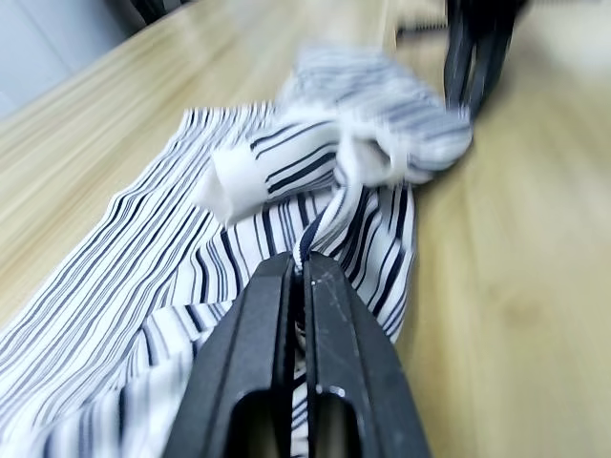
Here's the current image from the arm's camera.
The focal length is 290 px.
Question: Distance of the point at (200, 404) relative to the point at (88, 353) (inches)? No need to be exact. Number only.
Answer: 6

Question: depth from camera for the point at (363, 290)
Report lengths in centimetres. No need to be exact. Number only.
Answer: 12

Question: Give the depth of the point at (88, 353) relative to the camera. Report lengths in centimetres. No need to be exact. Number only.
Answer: 15

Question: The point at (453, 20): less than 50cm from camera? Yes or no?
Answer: yes

